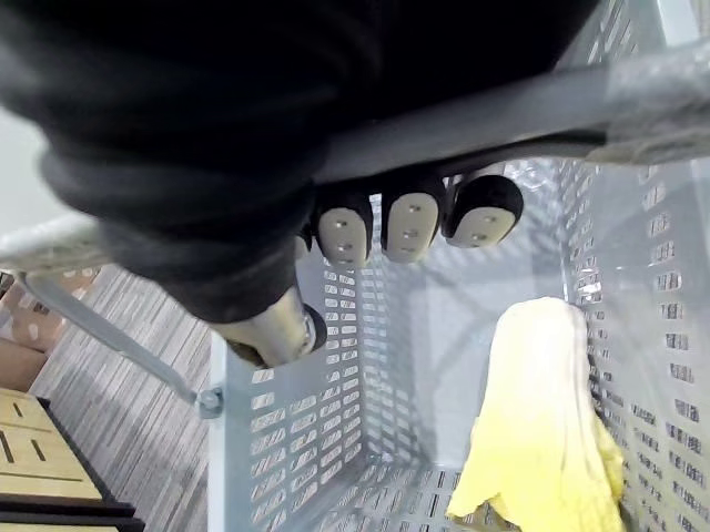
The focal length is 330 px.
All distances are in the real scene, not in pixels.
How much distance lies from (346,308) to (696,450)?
258 millimetres

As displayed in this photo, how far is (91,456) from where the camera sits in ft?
3.712

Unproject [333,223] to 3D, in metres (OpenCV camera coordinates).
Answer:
(-0.003, -0.014, 0.087)

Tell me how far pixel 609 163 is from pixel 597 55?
0.135 metres

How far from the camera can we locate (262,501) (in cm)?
20.9

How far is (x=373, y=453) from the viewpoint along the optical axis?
331 millimetres

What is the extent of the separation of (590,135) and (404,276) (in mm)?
288

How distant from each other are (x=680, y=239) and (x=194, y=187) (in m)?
0.154

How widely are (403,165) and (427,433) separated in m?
0.302

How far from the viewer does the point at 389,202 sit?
82 millimetres

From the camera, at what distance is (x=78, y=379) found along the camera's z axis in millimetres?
1463

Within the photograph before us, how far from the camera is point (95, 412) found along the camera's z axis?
1247mm

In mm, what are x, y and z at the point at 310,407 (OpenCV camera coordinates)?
(-29, 103, 268)

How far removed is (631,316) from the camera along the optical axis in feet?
0.528

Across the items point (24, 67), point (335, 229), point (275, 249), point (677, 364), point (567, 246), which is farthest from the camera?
point (567, 246)

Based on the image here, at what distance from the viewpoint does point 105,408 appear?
4.024 feet

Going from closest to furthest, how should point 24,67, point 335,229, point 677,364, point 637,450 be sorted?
point 24,67 < point 335,229 < point 677,364 < point 637,450

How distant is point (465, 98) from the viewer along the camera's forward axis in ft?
0.206

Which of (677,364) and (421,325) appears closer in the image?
(677,364)

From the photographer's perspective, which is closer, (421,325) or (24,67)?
(24,67)

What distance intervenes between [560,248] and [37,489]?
1.324 meters

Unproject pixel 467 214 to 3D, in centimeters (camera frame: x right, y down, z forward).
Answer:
(3.2, -1.7, 8.9)

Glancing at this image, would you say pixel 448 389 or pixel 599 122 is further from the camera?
pixel 448 389
